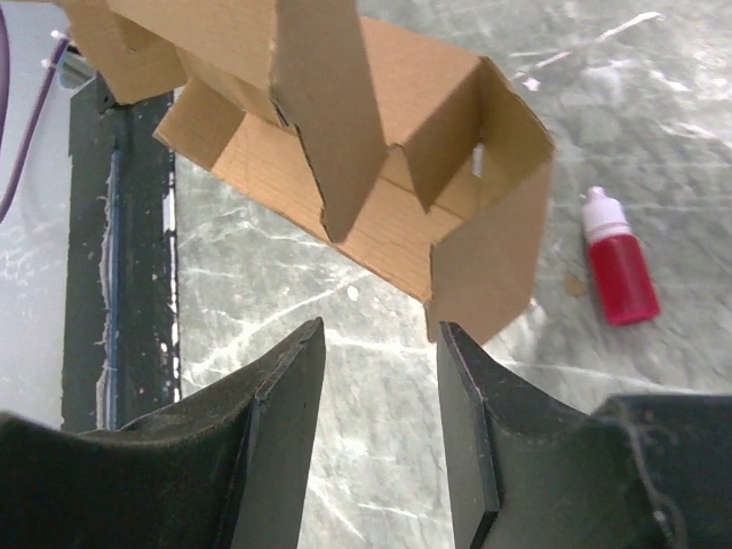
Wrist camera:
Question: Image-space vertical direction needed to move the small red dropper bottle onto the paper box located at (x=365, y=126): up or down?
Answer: Up.

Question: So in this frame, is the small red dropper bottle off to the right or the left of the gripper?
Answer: Right.

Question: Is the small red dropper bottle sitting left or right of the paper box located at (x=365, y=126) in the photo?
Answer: Right.

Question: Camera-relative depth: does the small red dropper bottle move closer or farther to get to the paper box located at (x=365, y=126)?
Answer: Closer.

